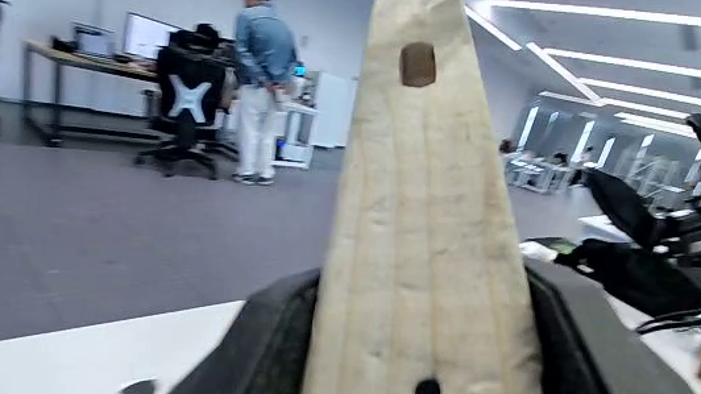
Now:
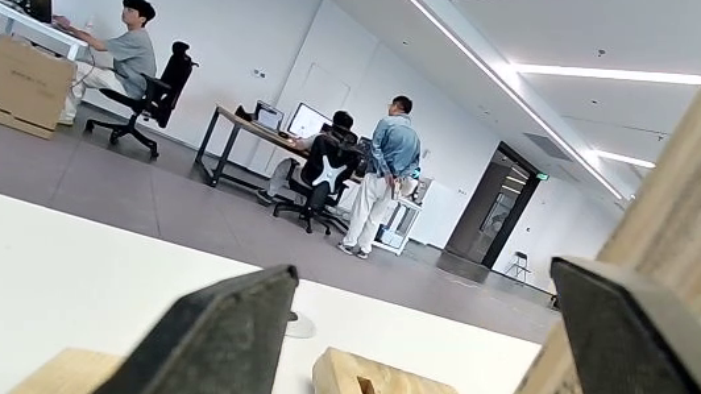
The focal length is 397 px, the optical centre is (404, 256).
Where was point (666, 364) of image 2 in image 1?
on the gripper
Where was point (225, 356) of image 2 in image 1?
on the gripper
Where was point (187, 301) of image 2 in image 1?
on the gripper
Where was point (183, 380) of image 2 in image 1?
on the gripper
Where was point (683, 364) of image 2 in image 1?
on the gripper
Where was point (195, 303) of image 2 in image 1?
on the gripper
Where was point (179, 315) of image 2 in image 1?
on the gripper
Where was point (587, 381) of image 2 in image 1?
on the gripper
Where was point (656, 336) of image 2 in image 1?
on the gripper
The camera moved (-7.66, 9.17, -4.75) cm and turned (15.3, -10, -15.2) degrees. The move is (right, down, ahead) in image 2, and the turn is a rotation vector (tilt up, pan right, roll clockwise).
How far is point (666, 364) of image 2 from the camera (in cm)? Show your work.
In image 1: it moves with the camera, so can't triangulate
Depth by eye ~ 5.8 cm
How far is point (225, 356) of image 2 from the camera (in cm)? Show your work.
In image 1: it moves with the camera, so can't triangulate
Depth by eye ~ 6.6 cm
